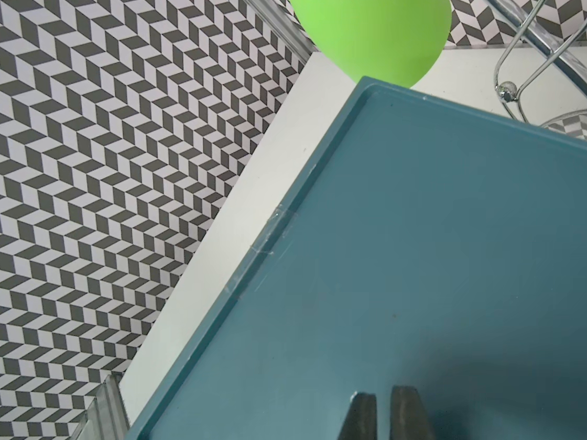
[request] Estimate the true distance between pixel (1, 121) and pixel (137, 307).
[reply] 38.5 cm
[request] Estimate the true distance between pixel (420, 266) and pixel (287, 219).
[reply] 6.1 cm
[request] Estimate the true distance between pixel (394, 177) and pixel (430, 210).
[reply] 2.0 cm
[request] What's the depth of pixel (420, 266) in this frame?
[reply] 11.3 cm
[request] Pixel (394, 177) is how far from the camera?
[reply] 13.2 cm
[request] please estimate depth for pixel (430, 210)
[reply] 11.9 cm
